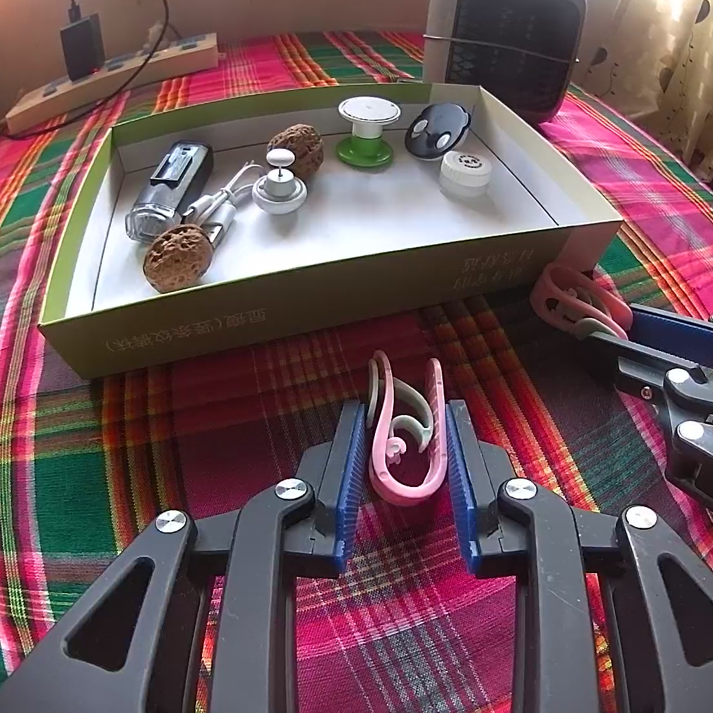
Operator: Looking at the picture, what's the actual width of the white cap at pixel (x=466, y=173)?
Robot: 2.6 centimeters
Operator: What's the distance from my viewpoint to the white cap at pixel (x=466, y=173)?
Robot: 19.2 centimeters
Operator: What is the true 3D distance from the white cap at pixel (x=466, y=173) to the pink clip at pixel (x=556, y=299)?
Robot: 8.1 centimeters
